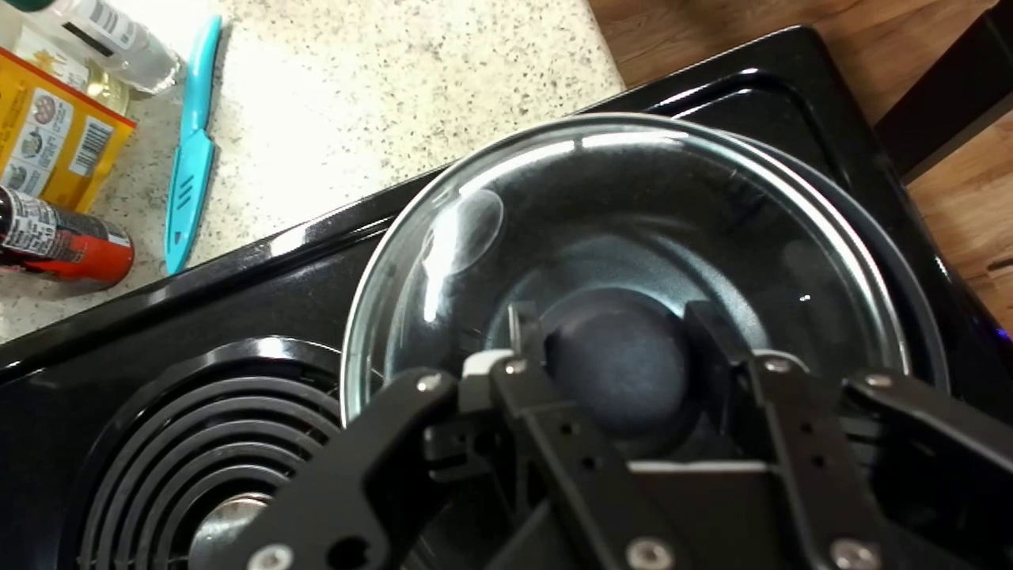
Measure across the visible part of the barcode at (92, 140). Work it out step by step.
Physical size ≈ 4.0 cm
Endpoints: (77, 173), (101, 122)
Size in the image = √((101 - 77)² + (173 - 122)²) = 56 px
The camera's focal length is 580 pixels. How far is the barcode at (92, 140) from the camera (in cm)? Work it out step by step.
Depth = focal length × physical size / size in the image = 580 × 4.0 / 56 = 41.4 cm
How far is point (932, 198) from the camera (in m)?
1.132
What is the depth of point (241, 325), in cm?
34.9
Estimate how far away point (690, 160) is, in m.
0.196
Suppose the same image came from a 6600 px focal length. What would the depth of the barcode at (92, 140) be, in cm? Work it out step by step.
Depth = focal length × physical size / size in the image = 6600 × 4.0 / 56 = 471.4 cm
